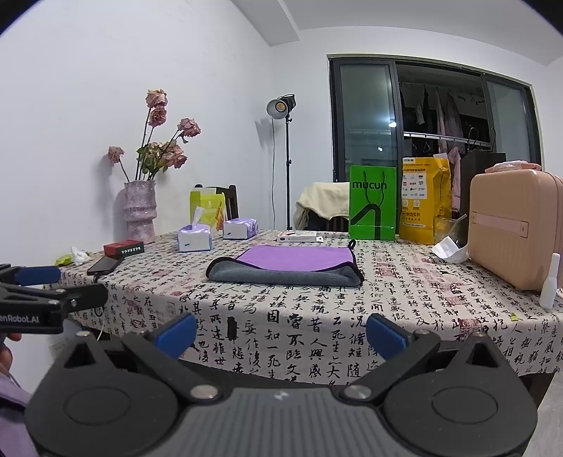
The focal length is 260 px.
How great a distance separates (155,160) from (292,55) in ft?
7.081

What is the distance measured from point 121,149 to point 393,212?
3.339ft

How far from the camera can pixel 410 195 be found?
0.841m

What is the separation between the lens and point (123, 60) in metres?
0.698

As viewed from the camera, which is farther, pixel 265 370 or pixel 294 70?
pixel 294 70

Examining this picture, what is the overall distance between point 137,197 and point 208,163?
702 millimetres

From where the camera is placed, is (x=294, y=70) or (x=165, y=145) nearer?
(x=165, y=145)

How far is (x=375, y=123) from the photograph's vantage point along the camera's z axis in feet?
7.116

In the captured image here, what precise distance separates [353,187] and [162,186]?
0.839m

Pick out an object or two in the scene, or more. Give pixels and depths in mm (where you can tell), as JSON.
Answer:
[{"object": "green bag", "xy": [372, 204], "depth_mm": 888}, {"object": "towel", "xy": [285, 265]}, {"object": "pink case", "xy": [514, 228]}, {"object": "desk", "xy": [317, 316], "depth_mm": 345}]

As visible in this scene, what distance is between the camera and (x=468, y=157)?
25.54 inches

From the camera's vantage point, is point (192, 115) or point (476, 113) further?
point (476, 113)

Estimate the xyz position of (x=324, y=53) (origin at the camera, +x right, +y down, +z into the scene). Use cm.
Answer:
(40.4, -197.7, 200.5)

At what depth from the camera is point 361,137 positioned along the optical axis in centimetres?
224.9

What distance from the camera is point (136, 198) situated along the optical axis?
82.2 centimetres

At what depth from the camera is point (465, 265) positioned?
21.51 inches

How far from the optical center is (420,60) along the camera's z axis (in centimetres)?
176.7

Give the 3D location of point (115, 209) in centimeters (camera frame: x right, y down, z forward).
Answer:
(-64.3, -16.8, 84.5)
